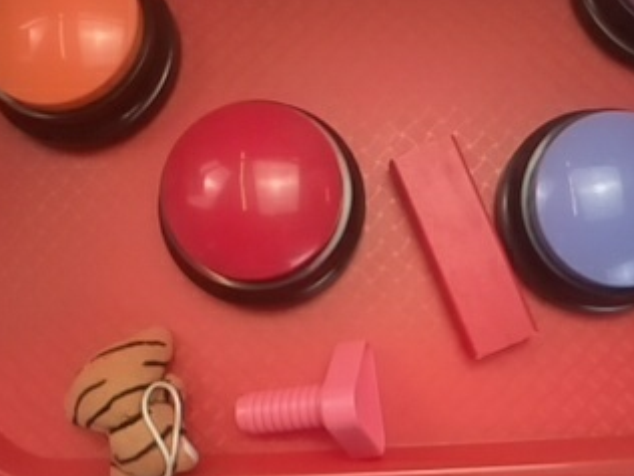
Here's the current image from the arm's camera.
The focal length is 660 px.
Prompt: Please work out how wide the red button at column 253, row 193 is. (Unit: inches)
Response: 3.0in

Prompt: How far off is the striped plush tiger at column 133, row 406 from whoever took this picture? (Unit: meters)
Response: 0.251m

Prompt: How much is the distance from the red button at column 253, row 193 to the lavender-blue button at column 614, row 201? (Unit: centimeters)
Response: 14.1cm

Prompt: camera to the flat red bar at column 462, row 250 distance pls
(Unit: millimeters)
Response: 275mm

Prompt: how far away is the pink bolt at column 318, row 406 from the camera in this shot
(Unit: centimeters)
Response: 26.1cm

